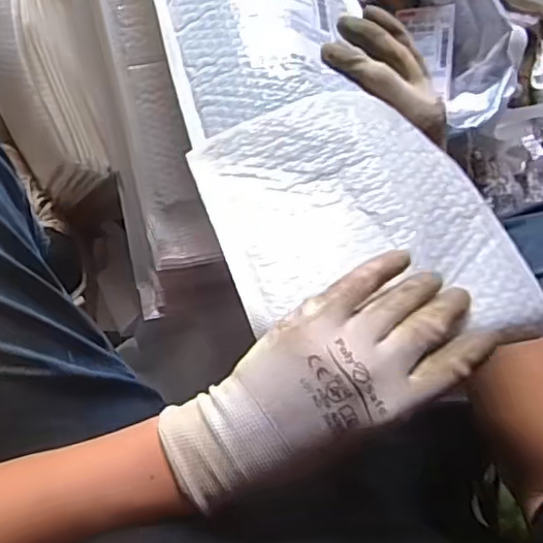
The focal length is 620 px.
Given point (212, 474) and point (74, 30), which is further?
point (74, 30)

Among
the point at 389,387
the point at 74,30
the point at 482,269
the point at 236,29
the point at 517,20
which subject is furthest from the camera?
the point at 517,20

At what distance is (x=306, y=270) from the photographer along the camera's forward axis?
0.36m

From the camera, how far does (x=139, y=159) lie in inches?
23.30

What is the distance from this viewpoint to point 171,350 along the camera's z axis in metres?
0.81

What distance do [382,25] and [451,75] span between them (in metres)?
0.45

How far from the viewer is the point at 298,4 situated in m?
0.46

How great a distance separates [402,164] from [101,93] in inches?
17.13

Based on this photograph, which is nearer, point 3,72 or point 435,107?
point 435,107

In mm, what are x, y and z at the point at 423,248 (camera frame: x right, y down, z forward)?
(88, -14, 378)

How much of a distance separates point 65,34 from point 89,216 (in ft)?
0.76

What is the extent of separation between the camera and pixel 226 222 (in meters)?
0.38

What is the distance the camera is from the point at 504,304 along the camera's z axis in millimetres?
372

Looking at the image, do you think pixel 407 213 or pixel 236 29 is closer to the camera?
pixel 407 213

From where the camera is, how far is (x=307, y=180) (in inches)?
15.72

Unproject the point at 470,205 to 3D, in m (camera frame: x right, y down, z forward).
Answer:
(0.122, -0.041, 0.407)

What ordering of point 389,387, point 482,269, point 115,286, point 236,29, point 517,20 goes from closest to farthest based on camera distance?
1. point 389,387
2. point 482,269
3. point 236,29
4. point 115,286
5. point 517,20

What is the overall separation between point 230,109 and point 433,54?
21.46 inches

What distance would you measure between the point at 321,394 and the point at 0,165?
0.32 meters

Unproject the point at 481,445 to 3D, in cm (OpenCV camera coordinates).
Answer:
(15.8, 13.3, 49.7)

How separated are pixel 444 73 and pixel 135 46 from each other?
1.534 ft

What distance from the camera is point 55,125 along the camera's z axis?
67.6 centimetres

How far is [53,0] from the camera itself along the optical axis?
2.270 ft
